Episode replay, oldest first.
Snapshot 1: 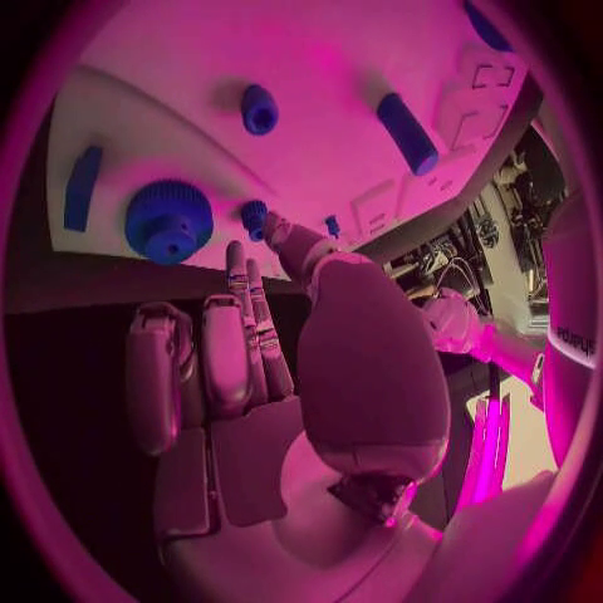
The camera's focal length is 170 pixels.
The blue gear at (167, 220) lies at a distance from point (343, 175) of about 0.13 m.
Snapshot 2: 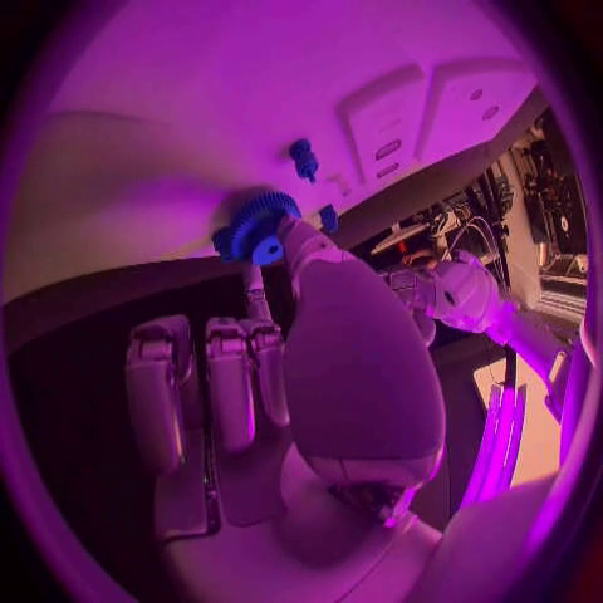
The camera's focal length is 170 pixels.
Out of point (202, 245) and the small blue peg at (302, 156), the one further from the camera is point (202, 245).
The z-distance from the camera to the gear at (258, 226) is 0.13 m.
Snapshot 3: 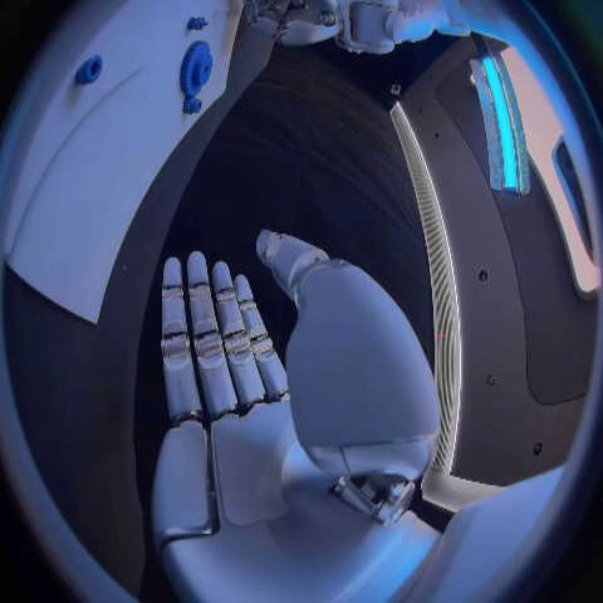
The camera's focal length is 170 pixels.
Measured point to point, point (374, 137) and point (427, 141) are 0.76 m apart.
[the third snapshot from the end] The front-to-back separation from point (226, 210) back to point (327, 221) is 0.07 m.
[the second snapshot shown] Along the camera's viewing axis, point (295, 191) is 0.14 m out.
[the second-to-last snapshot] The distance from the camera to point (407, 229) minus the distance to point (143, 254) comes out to 1.16 m.
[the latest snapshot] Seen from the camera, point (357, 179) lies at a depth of 0.99 m.
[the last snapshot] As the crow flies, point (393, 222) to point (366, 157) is 0.49 m.
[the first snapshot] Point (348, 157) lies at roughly 0.11 m from the camera.
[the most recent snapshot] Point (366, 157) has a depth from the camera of 1.10 m.
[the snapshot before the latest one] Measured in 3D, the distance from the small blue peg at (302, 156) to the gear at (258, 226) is 0.06 m.
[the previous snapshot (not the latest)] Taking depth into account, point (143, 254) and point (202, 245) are 0.06 m apart.
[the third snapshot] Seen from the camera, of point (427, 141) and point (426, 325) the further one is point (427, 141).
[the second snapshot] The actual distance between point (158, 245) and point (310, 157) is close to 0.12 m.
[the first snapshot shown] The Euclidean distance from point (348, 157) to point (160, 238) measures 0.13 m.
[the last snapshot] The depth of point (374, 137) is 1.26 m.
